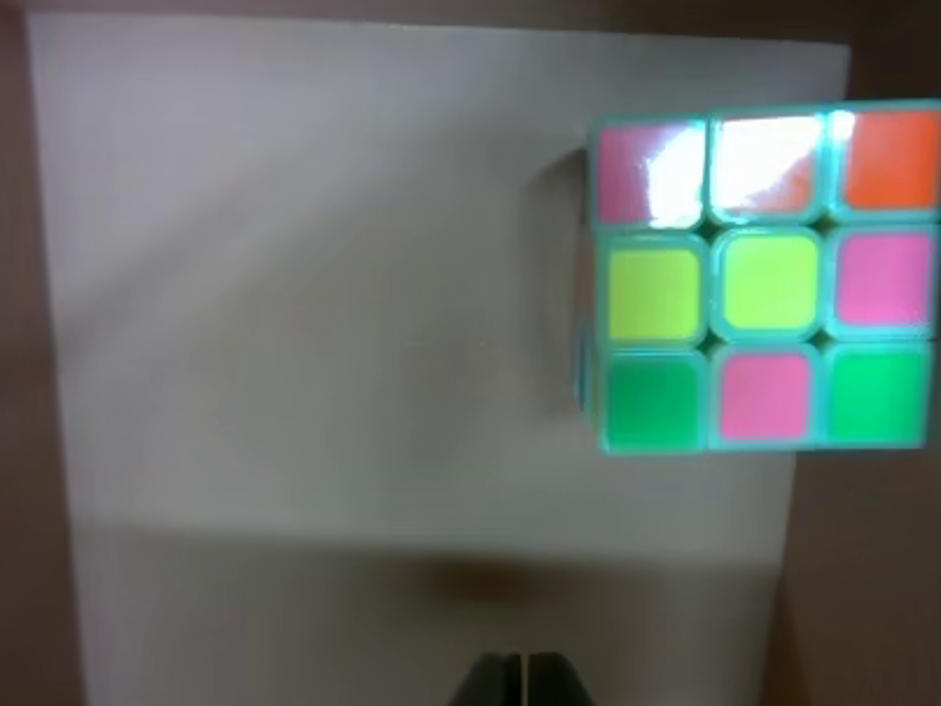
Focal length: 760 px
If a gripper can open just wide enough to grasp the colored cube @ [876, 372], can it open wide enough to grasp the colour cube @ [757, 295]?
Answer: No
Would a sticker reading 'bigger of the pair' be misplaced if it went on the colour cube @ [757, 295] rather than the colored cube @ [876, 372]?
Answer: No
